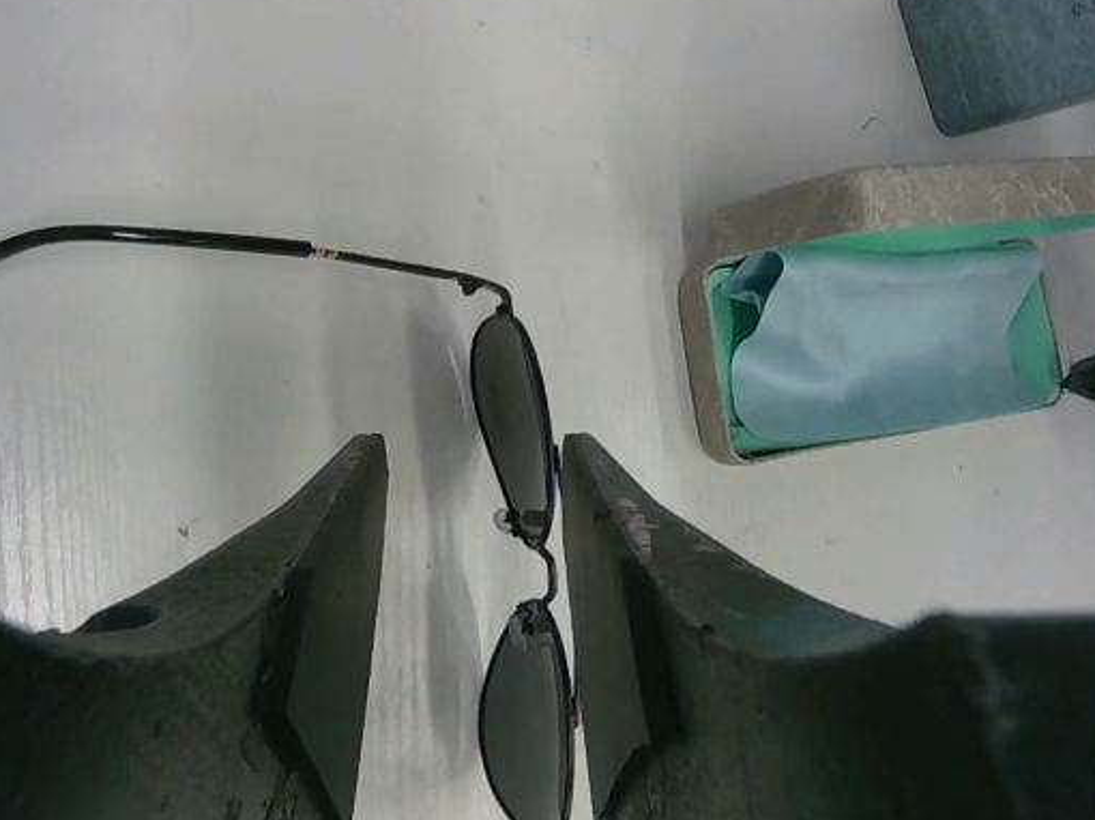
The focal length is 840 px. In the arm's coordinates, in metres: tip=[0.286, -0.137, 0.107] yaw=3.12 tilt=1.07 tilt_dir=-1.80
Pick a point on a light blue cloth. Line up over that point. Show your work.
Light blue cloth: at (868, 344)
Where the gripper would land: (353, 461)
Offset right in the picture ≈ 0.185 m
Offset up in the picture ≈ 0.042 m
Picture right, in the arm's axes = (cos(yaw), sin(yaw)) = (cos(3.12), sin(3.12)) = (-1.000, 0.022)
Picture up, in the arm's axes = (-sin(yaw), cos(yaw)) = (-0.022, -1.000)
Move = offset right × picture right + offset up × picture up = 0.185 × (-1.000, 0.022) + 0.042 × (-0.022, -1.000) = (-0.186, -0.038) m
Goal = tip + move = (0.286, -0.137) + (-0.186, -0.038) = (0.100, -0.175) m
Length of the move = √((-0.186)² + (-0.038)²) = 0.190 m
Lined up to begin with (within 0.02 m)? 0.190 ≥ 0.02, so no
